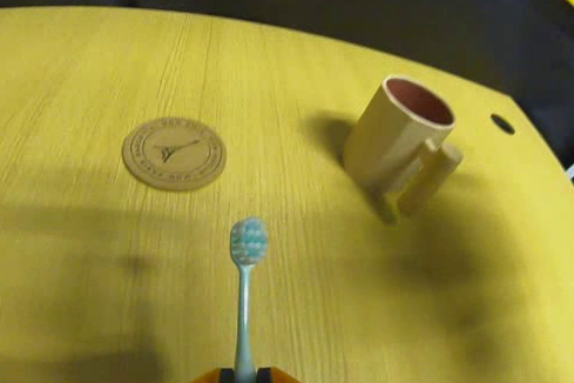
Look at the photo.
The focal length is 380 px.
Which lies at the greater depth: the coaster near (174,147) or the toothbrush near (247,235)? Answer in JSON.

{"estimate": "coaster"}

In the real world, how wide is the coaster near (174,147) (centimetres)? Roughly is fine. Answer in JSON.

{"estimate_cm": 9}

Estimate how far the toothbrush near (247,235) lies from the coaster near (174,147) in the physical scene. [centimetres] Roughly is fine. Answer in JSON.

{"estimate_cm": 18}

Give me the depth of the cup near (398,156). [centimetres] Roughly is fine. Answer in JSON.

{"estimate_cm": 31}

